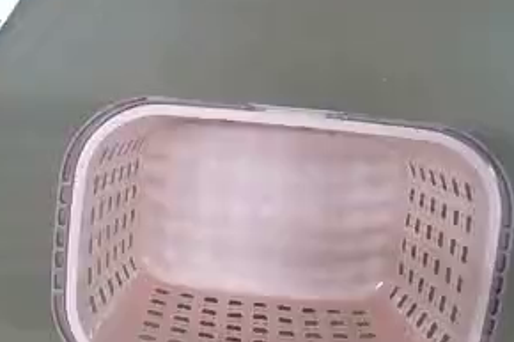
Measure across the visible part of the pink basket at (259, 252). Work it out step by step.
Real size ≈ 29.7 cm
Edge pixels: (58, 230), (504, 275)
Size in pixels = √((504 − 58)² + (275 − 230)²) = 448 px
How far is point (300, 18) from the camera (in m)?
0.602
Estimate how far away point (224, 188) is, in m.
0.624
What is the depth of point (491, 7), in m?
0.593
